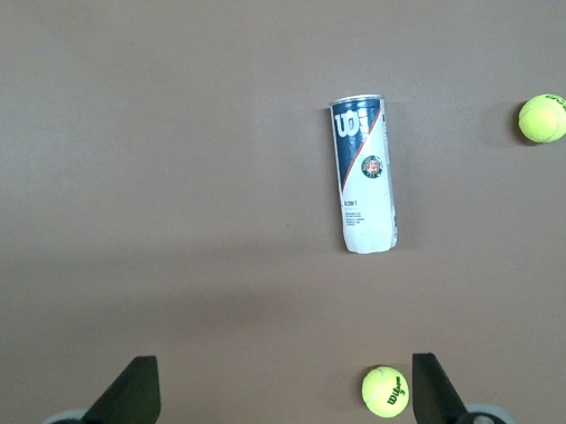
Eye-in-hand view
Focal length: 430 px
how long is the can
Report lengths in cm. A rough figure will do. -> 21
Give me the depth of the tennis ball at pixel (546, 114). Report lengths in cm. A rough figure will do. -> 58
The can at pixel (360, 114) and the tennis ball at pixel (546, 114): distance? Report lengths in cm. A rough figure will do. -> 25
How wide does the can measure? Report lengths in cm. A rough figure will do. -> 7
